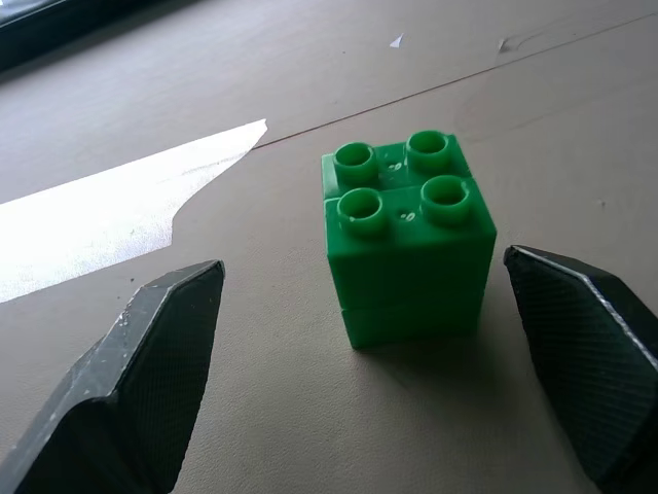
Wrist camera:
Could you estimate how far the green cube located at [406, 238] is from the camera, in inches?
Around 3.1 inches.
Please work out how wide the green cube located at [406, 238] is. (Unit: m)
Around 0.033 metres.
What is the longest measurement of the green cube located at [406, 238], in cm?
Around 4.8 centimetres.
